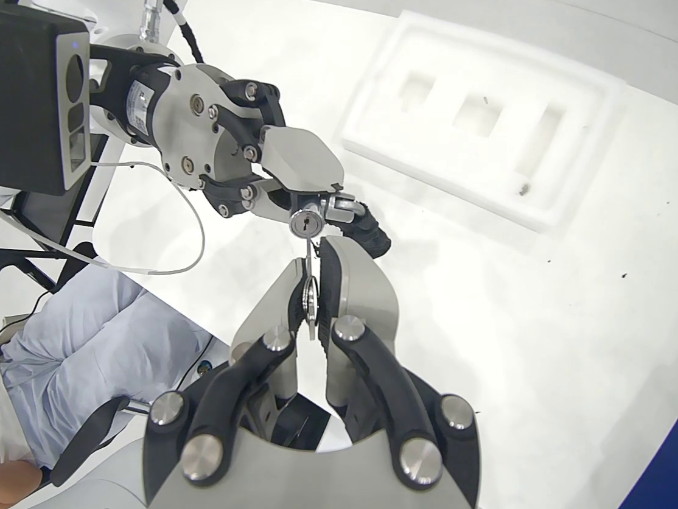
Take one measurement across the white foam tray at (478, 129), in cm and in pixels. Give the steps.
Physical size: about 31.7 cm
Opposite edges: (370, 66), (591, 161)
Size in the image = sqrt((591 - 370)^2 + (161 - 66)^2) = 241 px
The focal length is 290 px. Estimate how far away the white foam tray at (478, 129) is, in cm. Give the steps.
Distance = focal length * physical size / size in the image = 290 * 31.7 / 241 = 38.1 cm
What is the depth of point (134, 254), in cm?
56.8
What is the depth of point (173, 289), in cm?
54.2
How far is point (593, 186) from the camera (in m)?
0.366
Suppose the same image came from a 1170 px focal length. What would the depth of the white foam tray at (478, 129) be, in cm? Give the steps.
Distance = focal length * physical size / size in the image = 1170 * 31.7 / 241 = 153.9 cm
